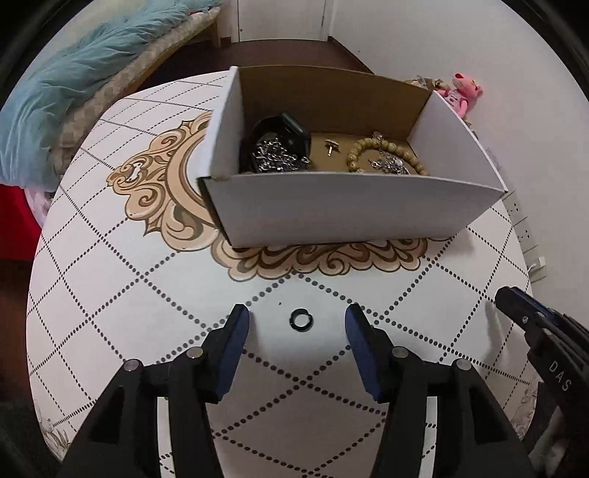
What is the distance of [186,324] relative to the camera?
0.122 metres

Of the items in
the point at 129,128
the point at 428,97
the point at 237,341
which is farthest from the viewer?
the point at 129,128

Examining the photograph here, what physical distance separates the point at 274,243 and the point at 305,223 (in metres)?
0.029

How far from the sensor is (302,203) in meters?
0.101

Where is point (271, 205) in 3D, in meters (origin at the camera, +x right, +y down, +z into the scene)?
(-0.011, -0.020, 0.100)

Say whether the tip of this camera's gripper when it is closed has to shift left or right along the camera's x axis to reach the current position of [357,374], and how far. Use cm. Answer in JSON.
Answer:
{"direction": "right", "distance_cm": 3.7}

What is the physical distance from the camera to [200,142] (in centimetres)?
18.4

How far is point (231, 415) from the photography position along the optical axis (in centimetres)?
10.3

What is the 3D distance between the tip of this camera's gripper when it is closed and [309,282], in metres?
0.019

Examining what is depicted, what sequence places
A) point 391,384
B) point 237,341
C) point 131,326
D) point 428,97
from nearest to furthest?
point 391,384, point 237,341, point 131,326, point 428,97

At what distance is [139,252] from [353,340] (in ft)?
0.506

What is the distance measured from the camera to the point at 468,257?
0.156m

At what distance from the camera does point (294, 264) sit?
0.470ft

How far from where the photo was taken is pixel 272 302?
0.436ft

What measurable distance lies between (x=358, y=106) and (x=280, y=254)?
0.482ft

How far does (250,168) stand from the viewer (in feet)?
0.513

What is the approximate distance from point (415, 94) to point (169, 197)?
0.761ft

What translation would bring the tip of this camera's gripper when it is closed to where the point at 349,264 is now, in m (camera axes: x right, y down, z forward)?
(0.036, -0.025, 0.015)

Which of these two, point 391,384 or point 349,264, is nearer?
point 391,384

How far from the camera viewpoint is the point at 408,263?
0.149m

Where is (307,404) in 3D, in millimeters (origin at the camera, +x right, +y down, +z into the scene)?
(7, 90, 109)

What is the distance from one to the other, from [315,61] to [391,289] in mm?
1776

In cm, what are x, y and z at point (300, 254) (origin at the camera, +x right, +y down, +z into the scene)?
(0.3, 0.3, 14.6)

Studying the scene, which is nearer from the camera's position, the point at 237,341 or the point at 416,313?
the point at 237,341

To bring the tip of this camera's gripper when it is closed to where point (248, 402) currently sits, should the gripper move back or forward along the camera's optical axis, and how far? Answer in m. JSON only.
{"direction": "back", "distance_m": 0.023}

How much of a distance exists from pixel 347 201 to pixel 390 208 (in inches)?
1.12
